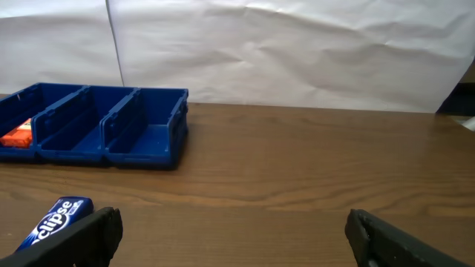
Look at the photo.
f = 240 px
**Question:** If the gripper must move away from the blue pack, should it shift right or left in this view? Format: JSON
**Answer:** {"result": "right"}

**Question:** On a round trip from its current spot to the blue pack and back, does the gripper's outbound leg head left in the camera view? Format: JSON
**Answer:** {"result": "yes"}

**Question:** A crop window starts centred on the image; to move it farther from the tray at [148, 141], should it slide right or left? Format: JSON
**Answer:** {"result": "right"}

